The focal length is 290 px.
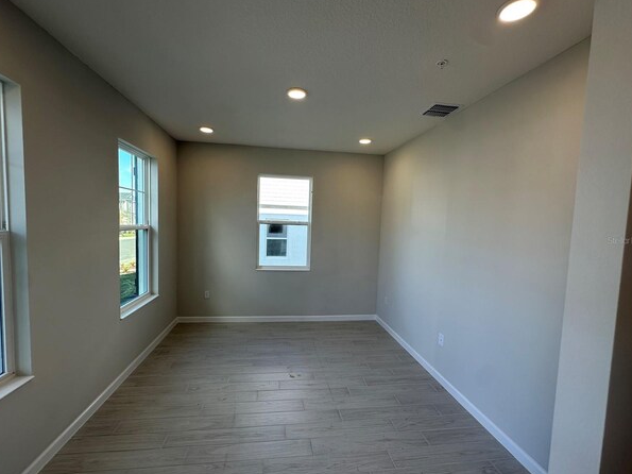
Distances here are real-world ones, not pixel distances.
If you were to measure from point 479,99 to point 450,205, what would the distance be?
881mm

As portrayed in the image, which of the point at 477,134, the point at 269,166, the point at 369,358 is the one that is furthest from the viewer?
the point at 269,166

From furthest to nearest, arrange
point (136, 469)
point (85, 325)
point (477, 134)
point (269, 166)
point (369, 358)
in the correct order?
1. point (269, 166)
2. point (369, 358)
3. point (477, 134)
4. point (85, 325)
5. point (136, 469)

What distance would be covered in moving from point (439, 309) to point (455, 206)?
1003mm

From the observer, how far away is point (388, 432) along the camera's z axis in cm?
204

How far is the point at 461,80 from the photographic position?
2.03 m

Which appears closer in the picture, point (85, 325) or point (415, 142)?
point (85, 325)

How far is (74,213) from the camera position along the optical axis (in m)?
1.86

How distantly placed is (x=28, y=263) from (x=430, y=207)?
10.4 feet

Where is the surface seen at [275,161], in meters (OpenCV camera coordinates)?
(-0.58, -1.07, 4.04)

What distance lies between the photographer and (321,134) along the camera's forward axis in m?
3.35

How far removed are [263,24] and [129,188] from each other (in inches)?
84.0

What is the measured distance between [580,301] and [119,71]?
2.97 m

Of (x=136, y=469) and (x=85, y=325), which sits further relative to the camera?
(x=85, y=325)

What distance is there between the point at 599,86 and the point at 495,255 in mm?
1248

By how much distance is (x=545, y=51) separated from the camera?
1.69m

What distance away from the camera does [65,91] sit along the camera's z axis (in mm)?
1744

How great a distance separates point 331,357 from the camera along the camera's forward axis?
10.3 feet

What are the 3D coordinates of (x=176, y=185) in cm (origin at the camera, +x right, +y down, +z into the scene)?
(-190, -70, 384)

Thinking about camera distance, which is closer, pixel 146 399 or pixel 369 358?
pixel 146 399

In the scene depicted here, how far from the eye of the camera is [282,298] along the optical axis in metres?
4.21

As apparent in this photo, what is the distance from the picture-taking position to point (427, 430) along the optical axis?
2.08 m

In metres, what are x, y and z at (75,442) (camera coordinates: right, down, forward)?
(-1.56, 1.33, 1.80)
